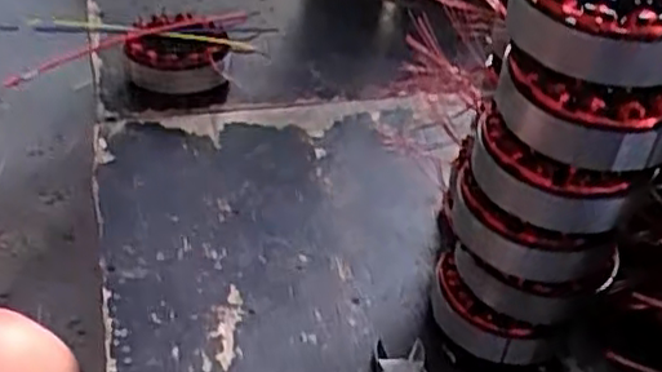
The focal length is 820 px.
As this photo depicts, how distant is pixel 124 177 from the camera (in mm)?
592

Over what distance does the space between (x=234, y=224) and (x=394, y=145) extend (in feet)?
0.462

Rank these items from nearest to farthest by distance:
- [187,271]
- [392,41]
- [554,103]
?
[554,103] → [187,271] → [392,41]

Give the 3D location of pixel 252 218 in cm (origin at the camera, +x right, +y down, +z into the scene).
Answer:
(-5.4, 2.3, 56.6)

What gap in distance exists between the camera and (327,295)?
0.511 metres

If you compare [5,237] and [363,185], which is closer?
[363,185]

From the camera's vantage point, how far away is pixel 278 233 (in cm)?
55.2

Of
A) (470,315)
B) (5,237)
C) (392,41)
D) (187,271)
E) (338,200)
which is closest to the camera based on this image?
(470,315)

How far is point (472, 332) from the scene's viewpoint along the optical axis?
45.9 cm

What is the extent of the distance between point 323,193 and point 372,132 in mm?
92

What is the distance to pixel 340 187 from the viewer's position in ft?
1.977

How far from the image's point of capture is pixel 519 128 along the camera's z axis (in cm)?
38.5

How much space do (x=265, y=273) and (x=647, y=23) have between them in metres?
0.287

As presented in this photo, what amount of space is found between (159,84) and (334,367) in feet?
1.054

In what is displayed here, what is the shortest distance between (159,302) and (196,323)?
0.028 metres

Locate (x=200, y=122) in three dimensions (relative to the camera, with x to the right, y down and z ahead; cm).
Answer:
(-10.4, -5.1, 66.3)

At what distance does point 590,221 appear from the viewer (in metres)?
0.378

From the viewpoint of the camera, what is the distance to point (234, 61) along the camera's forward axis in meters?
0.707

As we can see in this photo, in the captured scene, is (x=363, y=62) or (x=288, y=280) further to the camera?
(x=363, y=62)

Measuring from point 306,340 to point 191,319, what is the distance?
2.74 inches

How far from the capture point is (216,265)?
52.4 centimetres

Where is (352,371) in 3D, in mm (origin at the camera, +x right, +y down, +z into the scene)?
(13, 106, 462)

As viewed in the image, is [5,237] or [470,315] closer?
[470,315]
